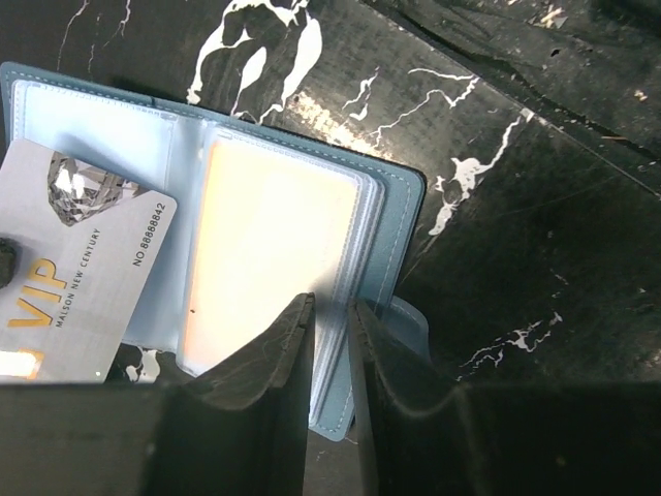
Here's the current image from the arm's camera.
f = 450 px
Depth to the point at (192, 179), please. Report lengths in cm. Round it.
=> 16cm.
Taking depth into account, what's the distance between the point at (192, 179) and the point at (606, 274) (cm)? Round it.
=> 13cm.
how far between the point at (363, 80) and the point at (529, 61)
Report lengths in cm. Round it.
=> 5cm.
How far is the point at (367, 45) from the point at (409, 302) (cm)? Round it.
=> 8cm.
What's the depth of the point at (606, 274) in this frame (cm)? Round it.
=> 12cm.
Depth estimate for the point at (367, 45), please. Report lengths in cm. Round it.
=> 13cm.
